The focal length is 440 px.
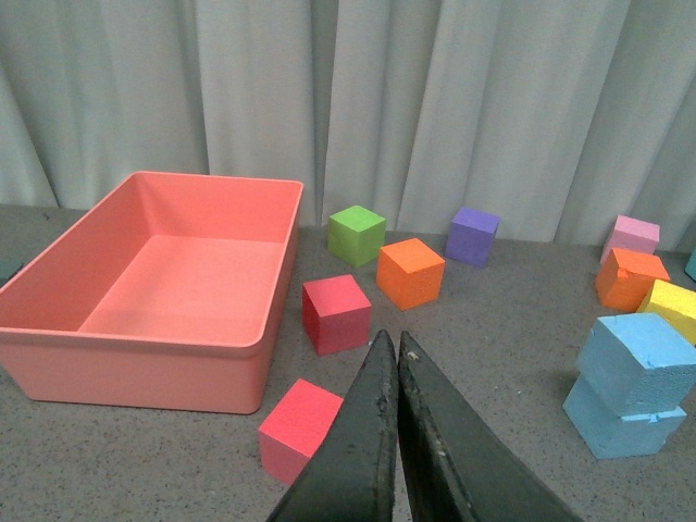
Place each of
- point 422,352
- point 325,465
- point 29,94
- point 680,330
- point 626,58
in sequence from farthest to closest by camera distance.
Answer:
point 29,94
point 626,58
point 680,330
point 422,352
point 325,465

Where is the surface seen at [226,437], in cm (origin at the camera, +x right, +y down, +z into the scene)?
(-11.0, 15.5, 39.4)

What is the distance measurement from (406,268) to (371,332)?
0.089 metres

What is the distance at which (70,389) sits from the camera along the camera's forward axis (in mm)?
397

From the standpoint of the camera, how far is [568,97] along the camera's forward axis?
0.602 meters

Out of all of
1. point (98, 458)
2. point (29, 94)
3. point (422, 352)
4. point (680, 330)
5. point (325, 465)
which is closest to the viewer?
point (325, 465)

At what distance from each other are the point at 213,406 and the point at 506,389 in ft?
0.983

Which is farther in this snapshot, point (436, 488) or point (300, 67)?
point (300, 67)

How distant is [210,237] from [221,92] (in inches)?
8.42

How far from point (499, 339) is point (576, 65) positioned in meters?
0.384

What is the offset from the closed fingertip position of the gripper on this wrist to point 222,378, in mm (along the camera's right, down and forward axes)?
(-119, 79, 276)

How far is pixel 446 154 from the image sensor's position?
2.150ft

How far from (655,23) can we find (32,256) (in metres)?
0.910

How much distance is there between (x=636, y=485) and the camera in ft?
1.241

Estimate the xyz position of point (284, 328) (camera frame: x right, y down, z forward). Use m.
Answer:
(-0.075, 0.073, 0.519)

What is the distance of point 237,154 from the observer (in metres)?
0.677

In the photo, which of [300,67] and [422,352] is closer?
[422,352]

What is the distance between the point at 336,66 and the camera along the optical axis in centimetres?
58.4

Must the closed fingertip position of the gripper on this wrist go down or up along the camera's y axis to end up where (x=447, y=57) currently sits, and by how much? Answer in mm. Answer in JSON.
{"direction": "up", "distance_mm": 300}

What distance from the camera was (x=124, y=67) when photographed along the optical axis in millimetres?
595

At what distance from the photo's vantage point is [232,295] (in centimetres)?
56.1

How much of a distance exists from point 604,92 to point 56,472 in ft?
2.603

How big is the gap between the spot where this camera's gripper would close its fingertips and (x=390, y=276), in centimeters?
46.1

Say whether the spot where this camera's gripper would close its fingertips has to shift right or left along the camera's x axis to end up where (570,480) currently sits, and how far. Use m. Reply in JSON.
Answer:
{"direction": "right", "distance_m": 0.186}

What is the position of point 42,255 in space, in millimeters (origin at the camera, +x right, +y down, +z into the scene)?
(-304, -12, 429)

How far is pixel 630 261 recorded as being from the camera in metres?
0.579

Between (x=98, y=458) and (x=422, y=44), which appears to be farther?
(x=422, y=44)
